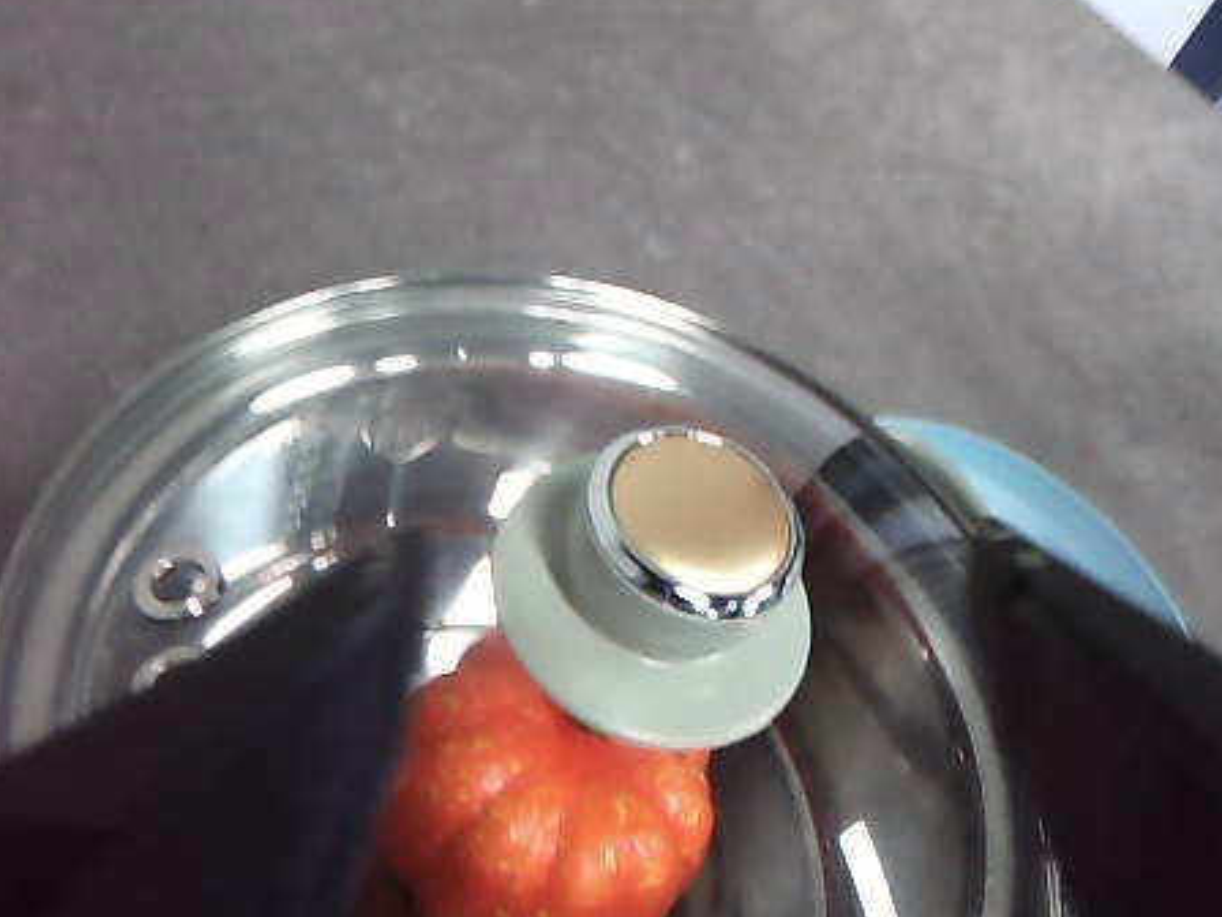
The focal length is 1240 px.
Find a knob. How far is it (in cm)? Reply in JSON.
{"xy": [683, 571], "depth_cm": 22.9}
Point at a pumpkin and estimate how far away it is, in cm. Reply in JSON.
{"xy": [549, 817], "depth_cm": 27.7}
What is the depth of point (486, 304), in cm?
34.3
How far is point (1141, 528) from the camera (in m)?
0.597
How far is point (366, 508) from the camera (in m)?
0.325
